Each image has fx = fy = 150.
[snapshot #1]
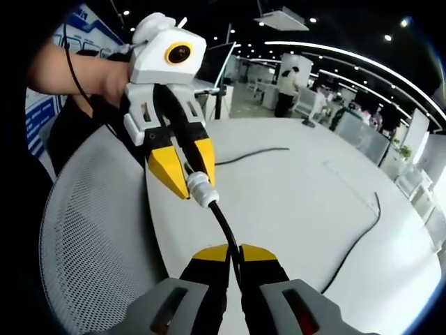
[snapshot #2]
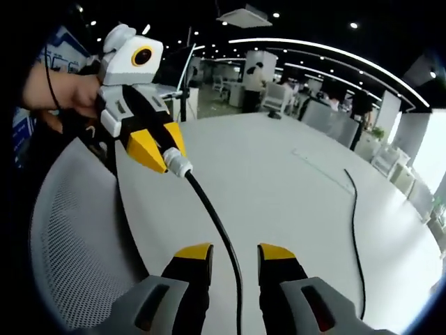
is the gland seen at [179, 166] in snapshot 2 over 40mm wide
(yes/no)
No.

